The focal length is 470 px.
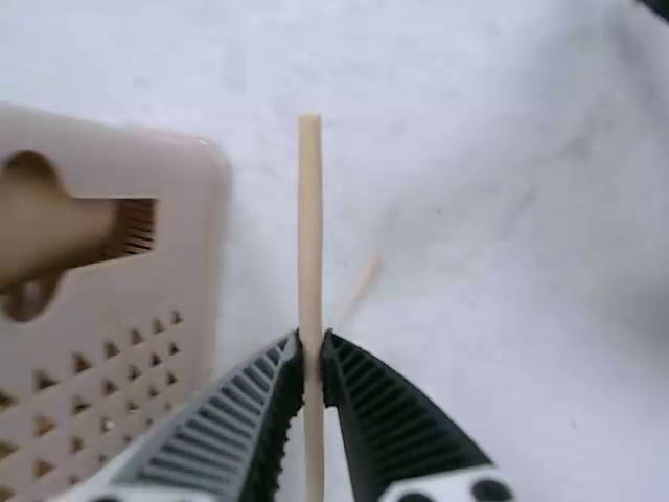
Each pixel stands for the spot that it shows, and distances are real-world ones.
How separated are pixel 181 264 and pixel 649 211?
20.9 centimetres

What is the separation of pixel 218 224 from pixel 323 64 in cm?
9.6

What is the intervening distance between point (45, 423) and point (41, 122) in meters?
0.097

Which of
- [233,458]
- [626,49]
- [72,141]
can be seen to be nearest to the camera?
[233,458]

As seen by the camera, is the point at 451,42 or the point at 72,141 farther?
the point at 451,42

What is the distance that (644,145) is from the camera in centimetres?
20.0

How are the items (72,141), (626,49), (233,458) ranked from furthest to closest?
(626,49)
(72,141)
(233,458)

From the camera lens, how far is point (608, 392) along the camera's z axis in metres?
0.218

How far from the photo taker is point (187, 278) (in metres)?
0.227

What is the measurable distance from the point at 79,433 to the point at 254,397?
0.110 metres

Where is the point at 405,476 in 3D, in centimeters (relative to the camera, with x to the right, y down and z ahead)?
(1.2, 3.9, 8.1)

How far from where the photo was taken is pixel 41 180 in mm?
137

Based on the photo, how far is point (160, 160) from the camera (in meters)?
0.187

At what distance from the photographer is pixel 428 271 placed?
9.12 inches

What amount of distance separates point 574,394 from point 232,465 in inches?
7.60

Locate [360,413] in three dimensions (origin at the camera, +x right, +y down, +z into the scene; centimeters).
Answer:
(0.5, 3.3, 9.8)

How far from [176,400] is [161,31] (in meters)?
0.187

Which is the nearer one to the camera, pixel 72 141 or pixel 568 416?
pixel 72 141

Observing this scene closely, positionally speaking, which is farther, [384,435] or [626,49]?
[626,49]

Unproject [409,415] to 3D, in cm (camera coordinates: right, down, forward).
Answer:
(1.5, 3.3, 9.4)

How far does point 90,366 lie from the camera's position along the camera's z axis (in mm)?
172

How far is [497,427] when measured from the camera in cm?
23.3

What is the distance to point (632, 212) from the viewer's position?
20.6cm
